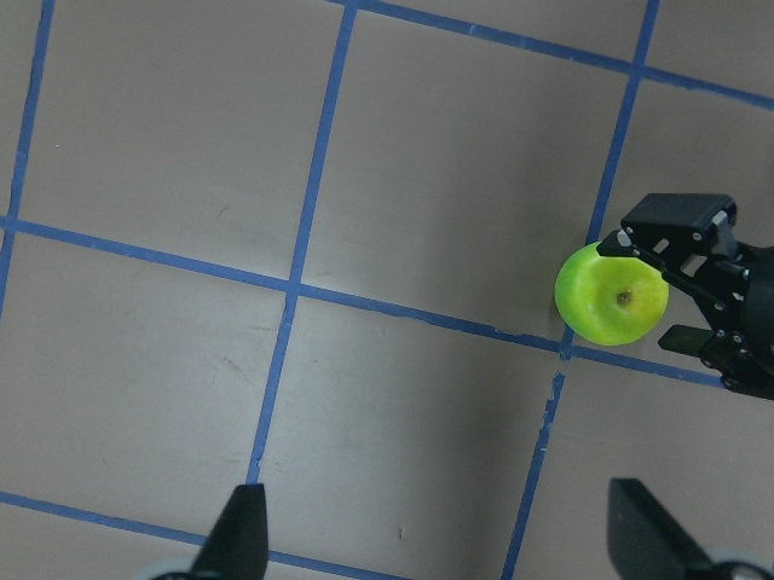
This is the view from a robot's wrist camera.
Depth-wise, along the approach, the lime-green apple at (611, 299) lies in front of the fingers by 26 cm.
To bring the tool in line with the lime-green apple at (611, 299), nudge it right.
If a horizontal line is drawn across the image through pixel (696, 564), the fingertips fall above it.
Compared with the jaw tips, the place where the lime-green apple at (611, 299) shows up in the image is higher.
